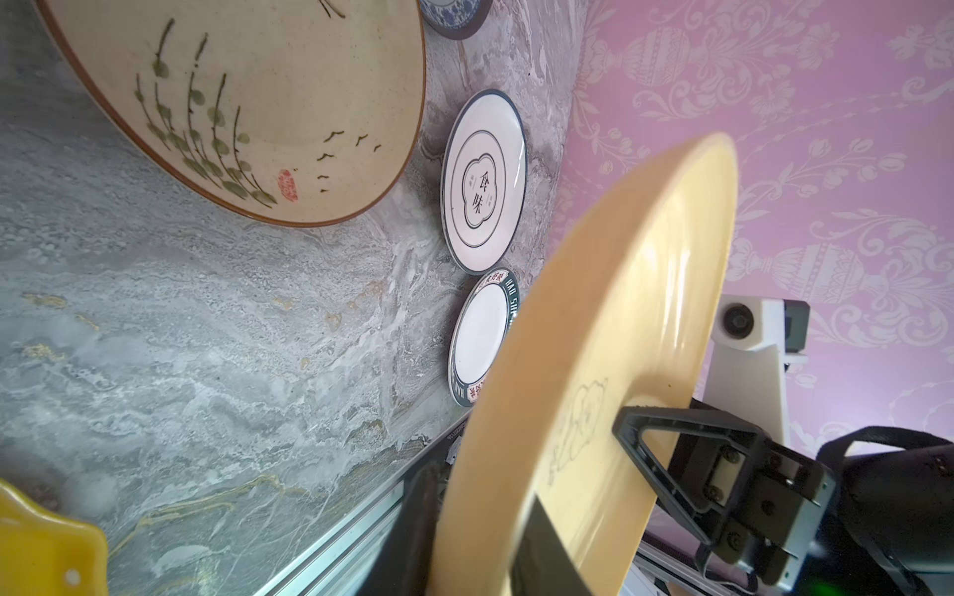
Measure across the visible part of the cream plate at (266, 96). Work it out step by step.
Physical size ≈ 16.4 cm
Opposite edges: (106, 112), (422, 112)
Size in pixels = 422 - 106 = 316 px
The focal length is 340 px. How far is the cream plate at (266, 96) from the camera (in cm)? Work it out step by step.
Distance from the camera = focal length · physical size / size in pixels = 340 · 16.4 / 316 = 17.6 cm
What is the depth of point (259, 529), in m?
0.242
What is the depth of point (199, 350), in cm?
18.5
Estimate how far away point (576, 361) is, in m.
0.062
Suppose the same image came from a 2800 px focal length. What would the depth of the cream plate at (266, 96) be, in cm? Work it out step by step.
Distance from the camera = focal length · physical size / size in pixels = 2800 · 16.4 / 316 = 145.3 cm
